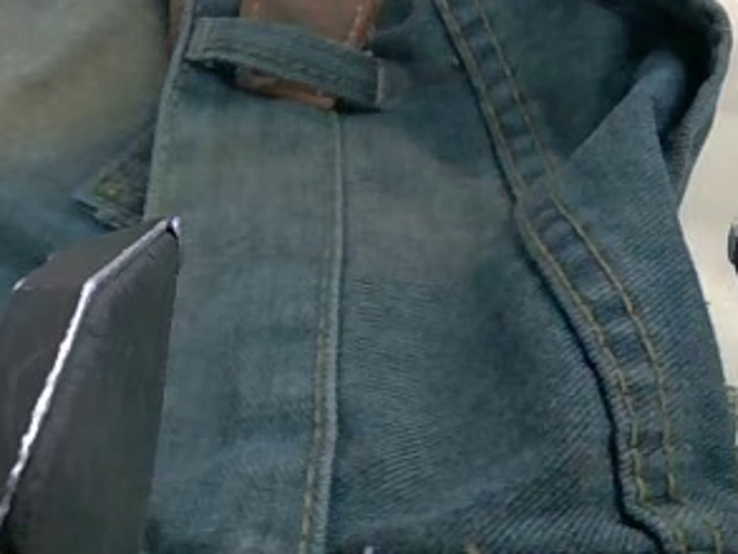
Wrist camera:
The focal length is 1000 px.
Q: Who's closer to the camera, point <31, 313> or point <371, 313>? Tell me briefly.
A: Point <31, 313>, it seems.
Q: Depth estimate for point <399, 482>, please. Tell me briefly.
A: The depth is 16.6 cm.
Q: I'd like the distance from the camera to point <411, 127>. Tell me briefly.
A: Depth: 23.0 cm.
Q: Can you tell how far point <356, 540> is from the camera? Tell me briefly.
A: Point <356, 540> sits about 15.8 cm away.
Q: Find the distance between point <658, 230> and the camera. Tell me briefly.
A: That's 18.7 cm.
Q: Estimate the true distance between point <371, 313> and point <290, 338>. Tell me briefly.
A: Close to 1.6 cm.
